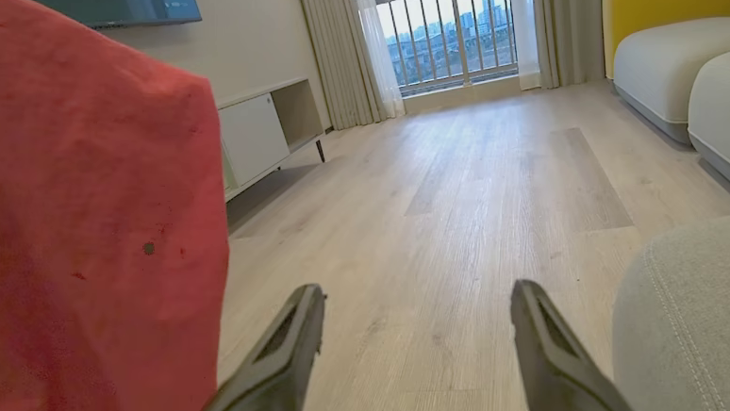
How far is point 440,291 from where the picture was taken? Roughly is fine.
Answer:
1.15 m
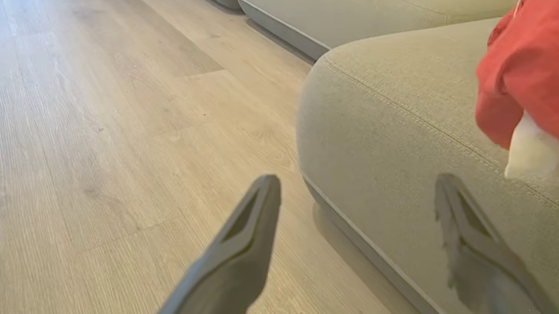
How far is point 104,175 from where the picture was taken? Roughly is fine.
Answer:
0.94 m
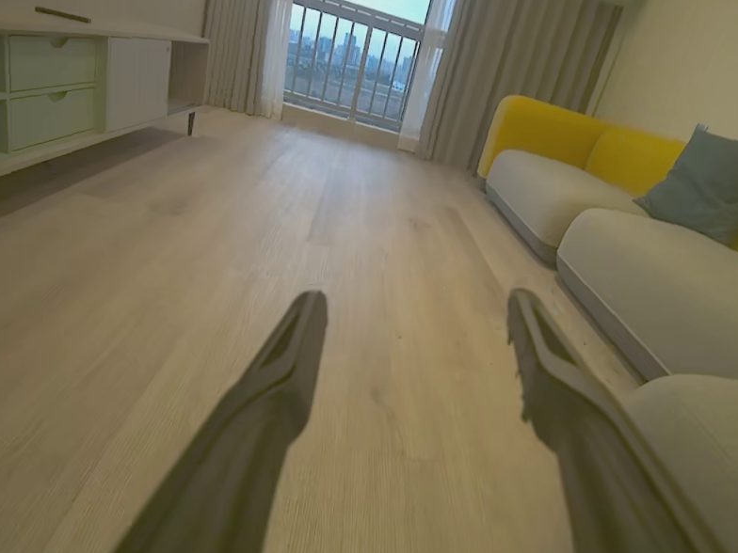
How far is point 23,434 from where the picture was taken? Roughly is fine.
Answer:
0.76 m
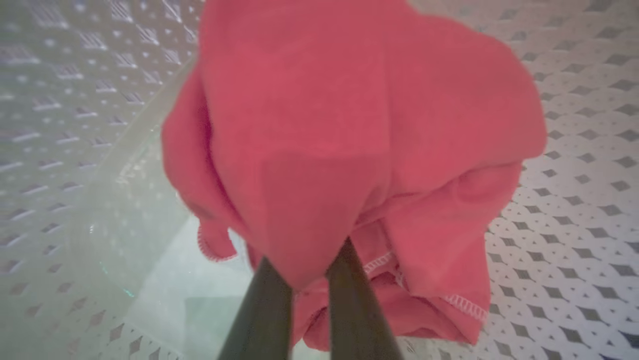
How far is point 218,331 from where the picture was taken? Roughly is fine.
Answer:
0.16 m
